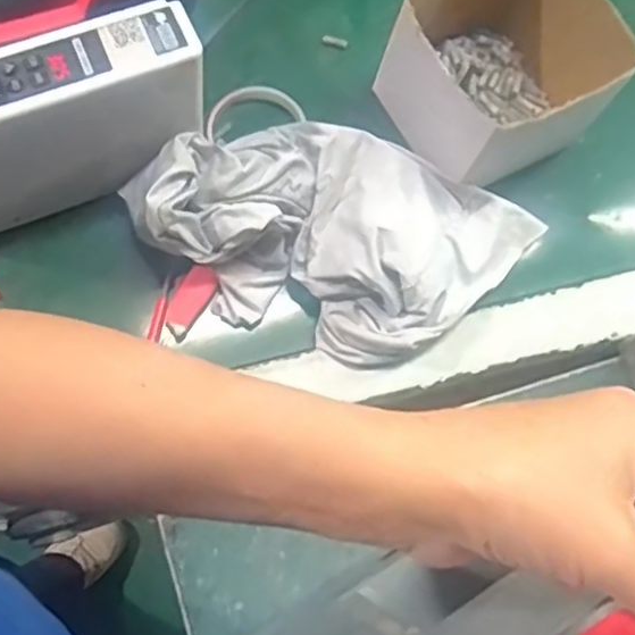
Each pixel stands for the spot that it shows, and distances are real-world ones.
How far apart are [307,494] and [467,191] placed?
1.368 feet

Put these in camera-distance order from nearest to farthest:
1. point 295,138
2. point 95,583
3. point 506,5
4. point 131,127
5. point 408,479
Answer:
1. point 408,479
2. point 131,127
3. point 295,138
4. point 506,5
5. point 95,583

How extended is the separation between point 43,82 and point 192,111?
115 mm

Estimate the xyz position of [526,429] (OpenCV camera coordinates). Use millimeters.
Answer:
(57, 30, 221)

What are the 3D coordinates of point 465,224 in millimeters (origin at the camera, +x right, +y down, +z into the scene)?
(113, -75, 598)

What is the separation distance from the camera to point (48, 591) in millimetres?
1160

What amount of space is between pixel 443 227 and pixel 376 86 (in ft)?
0.463

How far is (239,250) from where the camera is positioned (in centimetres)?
55.9

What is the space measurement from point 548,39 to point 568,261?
181 mm

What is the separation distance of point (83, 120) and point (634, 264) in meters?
0.443

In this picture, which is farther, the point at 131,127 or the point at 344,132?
the point at 344,132

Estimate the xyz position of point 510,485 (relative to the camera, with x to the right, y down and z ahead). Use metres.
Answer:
(0.050, 0.043, 0.210)

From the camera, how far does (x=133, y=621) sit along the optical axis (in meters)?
1.194

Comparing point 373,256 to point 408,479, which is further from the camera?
point 373,256

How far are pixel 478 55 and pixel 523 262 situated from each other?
18.5 centimetres

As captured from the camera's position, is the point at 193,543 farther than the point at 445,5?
No

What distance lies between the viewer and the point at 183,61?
1.563 feet

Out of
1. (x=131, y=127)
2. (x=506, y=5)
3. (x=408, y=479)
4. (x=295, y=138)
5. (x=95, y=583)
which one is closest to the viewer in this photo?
(x=408, y=479)

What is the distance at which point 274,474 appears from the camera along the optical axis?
223 millimetres

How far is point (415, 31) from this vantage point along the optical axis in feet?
1.781

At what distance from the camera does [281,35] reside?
647 millimetres

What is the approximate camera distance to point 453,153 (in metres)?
0.579

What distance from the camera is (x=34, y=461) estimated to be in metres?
0.229
